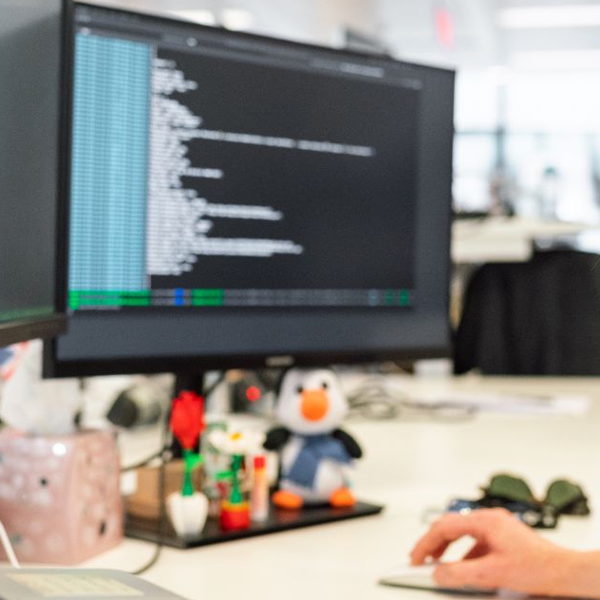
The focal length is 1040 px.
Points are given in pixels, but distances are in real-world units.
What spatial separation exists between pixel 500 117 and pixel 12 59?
427 inches

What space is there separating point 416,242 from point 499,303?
117 cm

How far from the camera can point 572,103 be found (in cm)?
1098

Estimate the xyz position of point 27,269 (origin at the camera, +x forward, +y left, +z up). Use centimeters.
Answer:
(101, 26, 3)

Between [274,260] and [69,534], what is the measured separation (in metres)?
0.43

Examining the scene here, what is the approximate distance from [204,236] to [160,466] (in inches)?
10.4

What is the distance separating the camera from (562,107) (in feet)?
36.2

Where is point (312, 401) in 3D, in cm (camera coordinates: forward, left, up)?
(122, -2, -12)

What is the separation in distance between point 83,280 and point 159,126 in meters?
0.19

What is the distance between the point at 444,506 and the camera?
48.7 inches

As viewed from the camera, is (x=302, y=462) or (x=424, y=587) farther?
(x=302, y=462)

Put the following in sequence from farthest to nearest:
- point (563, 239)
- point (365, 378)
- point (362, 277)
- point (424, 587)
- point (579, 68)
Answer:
point (579, 68)
point (563, 239)
point (365, 378)
point (362, 277)
point (424, 587)

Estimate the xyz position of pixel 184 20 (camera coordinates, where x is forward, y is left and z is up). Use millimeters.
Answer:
(1155, 128, 312)

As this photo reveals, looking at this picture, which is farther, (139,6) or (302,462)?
(139,6)

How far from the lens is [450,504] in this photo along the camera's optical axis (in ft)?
3.86

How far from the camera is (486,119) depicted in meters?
11.5

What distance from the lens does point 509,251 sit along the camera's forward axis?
2.42 m

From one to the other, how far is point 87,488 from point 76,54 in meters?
0.45

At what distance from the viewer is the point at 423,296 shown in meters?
1.40

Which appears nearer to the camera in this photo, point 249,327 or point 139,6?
point 249,327

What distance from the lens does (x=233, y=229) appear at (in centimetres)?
121

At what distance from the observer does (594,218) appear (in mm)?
3279

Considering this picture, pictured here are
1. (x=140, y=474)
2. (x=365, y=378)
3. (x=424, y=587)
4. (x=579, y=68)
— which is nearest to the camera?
(x=424, y=587)
